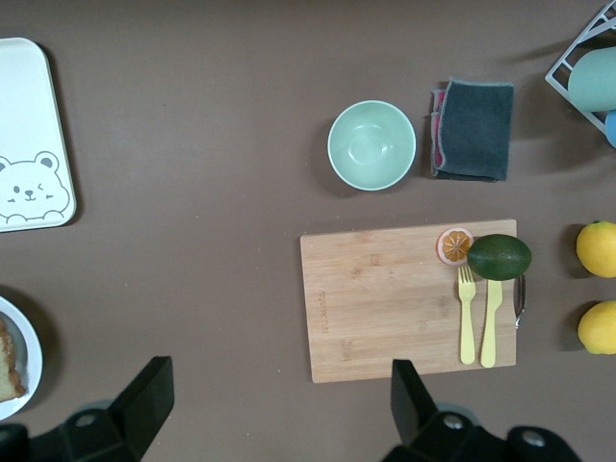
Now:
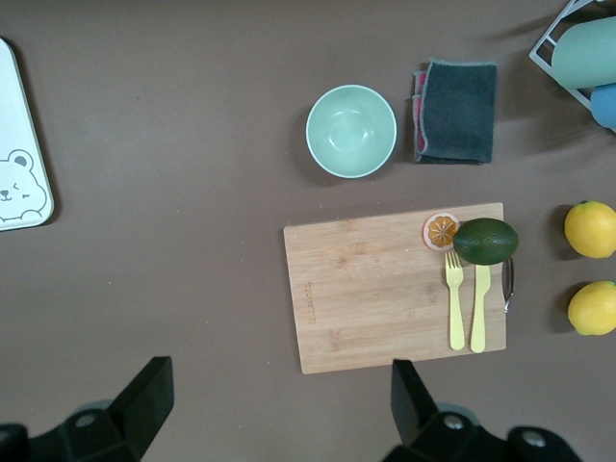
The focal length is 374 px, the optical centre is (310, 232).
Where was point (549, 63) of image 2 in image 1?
[565, 86]
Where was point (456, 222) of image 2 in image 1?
[470, 237]
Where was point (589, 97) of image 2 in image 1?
[603, 121]
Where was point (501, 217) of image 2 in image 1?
[515, 233]
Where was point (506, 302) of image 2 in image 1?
[517, 318]
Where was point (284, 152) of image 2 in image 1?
[304, 163]
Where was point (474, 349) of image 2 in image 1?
[484, 364]
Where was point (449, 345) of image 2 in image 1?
[459, 359]
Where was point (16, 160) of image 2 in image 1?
[43, 161]
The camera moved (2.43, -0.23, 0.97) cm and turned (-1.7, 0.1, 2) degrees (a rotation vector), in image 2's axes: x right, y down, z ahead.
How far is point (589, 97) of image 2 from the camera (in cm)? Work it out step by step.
Match in image 1: (603, 121)
Lens distortion: small
With the camera's turn undone = (603, 121) rotated by (1.7, -0.1, -2) degrees = (601, 99)
Parallax in x = 601 - 589 = 12 px
Pixels from centre = 601 - 310 = 291 px
Depth = (focal length · move right - pixels from centre · move ahead) / parallax = (374 · 2.43 - 291 · 0.97) / 12 = (908.82 - 282.27) / 12 = 626.55 / 12 = 52.2 cm
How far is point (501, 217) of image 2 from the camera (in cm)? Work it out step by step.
Match in image 1: (515, 233)
Lens distortion: small
With the camera's turn undone = (515, 233) rotated by (1.7, -0.1, -2) degrees = (514, 215)
Parallax in x = 514 - 501 = 13 px
Pixels from centre = 514 - 310 = 204 px
Depth = (focal length · move right - pixels from centre · move ahead) / parallax = (374 · 2.43 - 204 · 0.97) / 13 = (908.82 - 197.88) / 13 = 710.94 / 13 = 54.7 cm
